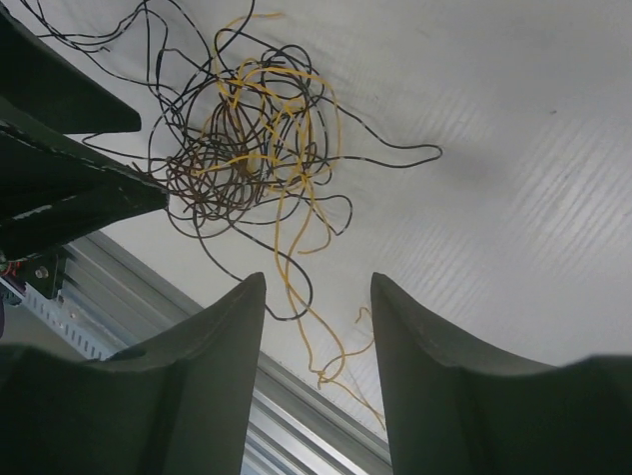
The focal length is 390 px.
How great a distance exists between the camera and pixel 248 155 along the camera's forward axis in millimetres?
286

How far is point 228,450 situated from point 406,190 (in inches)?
7.81

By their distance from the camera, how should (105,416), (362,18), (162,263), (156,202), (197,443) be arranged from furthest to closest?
(162,263), (362,18), (156,202), (197,443), (105,416)

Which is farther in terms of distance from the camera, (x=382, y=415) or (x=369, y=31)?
(x=382, y=415)

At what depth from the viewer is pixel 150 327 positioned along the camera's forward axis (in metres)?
0.386

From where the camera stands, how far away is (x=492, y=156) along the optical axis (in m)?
0.229

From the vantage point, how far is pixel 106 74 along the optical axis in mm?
326

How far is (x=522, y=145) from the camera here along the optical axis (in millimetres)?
221

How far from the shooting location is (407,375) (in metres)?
0.088

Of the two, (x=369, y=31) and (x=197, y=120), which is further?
(x=197, y=120)

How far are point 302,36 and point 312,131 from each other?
0.061 metres

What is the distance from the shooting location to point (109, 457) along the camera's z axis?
0.048m

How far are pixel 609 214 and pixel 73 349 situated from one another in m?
0.531

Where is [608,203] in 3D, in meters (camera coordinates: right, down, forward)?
(0.163, -0.019, 0.212)

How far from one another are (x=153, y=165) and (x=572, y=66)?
0.305 meters

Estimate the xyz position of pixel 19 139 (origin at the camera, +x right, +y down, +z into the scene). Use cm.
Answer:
(-11.5, -3.8, 15.0)

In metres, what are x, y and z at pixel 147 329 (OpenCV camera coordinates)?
(-0.169, 0.092, 0.388)

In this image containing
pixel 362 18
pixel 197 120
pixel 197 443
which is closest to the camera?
pixel 197 443

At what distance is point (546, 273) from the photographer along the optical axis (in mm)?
233

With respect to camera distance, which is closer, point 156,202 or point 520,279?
point 156,202

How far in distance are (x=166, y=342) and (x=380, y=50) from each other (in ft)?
0.720

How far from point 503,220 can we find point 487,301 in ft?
0.180

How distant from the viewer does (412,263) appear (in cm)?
26.5
